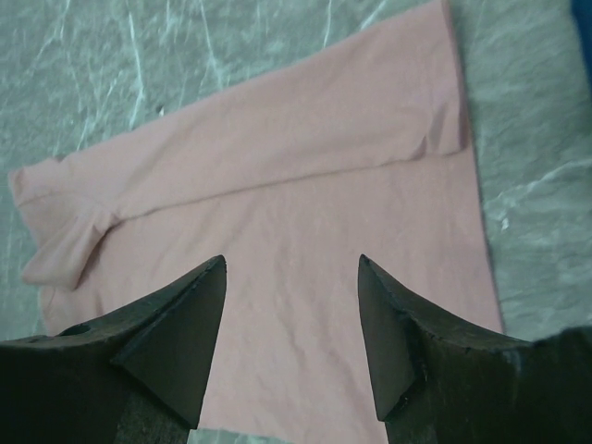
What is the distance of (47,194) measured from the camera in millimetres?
519

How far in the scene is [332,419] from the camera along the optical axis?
34.1 centimetres

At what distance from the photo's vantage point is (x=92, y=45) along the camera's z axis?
1.507 feet

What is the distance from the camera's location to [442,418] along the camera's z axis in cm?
6.3

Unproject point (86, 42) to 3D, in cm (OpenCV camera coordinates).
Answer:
(-28.0, -23.0, 46.5)

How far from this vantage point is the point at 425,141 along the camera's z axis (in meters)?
0.276

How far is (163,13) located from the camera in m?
0.398

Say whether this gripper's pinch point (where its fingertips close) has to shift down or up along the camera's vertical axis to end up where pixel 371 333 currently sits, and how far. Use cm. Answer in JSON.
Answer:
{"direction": "down", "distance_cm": 1.8}

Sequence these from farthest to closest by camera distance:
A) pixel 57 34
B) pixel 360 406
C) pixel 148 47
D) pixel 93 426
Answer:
pixel 57 34 > pixel 148 47 > pixel 360 406 > pixel 93 426

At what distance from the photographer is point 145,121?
1.394 feet

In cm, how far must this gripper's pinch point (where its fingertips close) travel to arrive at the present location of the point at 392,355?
6.7

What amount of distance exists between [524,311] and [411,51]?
20.7 cm

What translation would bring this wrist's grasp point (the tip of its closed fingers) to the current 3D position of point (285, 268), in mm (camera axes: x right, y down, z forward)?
(-12, 28, 201)

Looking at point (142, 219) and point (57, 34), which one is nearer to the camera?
point (142, 219)

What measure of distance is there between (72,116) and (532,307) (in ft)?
1.874

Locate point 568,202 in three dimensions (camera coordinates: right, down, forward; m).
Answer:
(0.178, -0.012, 0.241)

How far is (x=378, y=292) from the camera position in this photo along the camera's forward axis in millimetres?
105

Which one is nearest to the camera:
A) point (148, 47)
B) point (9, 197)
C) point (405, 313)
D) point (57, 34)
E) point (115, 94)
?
point (405, 313)

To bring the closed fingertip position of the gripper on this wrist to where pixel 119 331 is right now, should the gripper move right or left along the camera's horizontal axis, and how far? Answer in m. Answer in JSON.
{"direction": "left", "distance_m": 0.032}

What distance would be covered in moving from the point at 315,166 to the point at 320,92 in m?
0.064

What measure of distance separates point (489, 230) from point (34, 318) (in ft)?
2.235

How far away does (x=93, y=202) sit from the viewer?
1.552 feet

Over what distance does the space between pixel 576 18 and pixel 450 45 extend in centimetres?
7.5

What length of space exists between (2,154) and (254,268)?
1.722 feet

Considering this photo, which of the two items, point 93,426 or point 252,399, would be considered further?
point 252,399

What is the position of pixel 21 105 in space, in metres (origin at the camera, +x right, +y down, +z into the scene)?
(-0.432, -0.175, 0.552)
